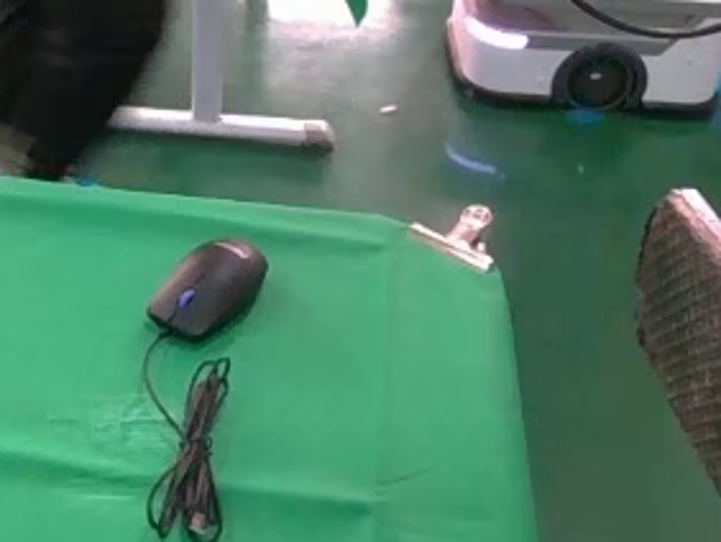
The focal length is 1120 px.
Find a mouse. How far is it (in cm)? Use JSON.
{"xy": [205, 290], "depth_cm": 83.8}
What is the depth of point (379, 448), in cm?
74.7
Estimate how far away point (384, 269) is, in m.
0.907
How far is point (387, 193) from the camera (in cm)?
227.3
